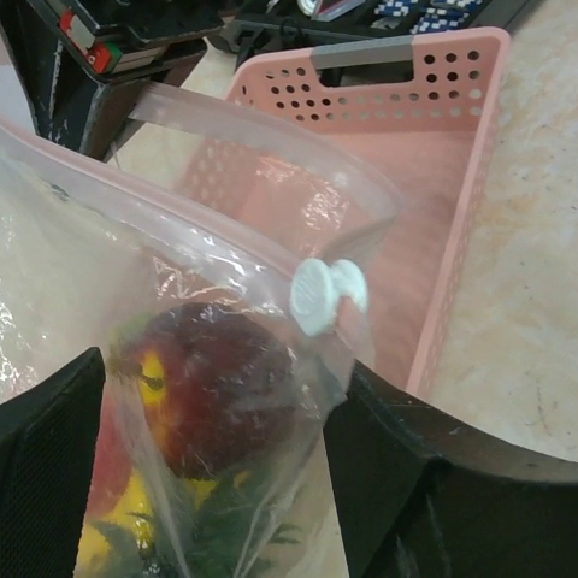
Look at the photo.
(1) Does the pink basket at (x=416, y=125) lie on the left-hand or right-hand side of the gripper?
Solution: Right.
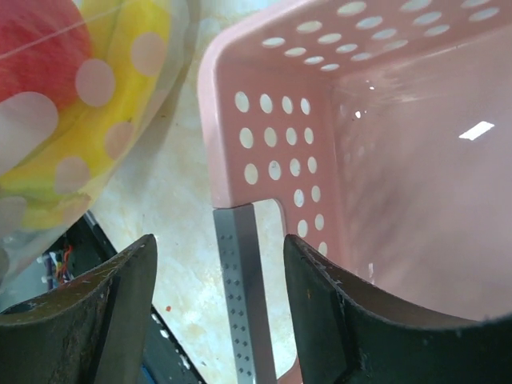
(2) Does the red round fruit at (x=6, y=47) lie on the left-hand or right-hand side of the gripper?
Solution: Left.
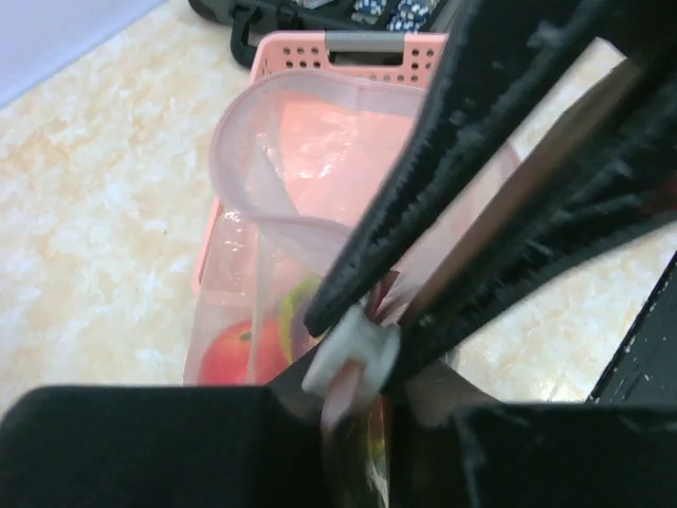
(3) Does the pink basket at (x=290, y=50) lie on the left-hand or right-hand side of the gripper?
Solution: Left.
